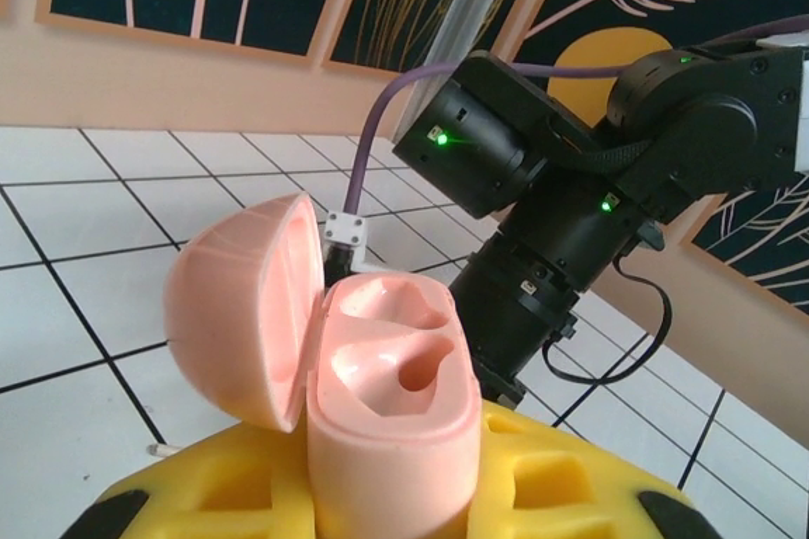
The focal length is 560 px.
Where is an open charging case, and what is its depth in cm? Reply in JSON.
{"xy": [377, 381], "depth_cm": 7.3}
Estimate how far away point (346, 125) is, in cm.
85.6
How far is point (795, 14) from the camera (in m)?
0.630
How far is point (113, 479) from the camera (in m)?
0.281
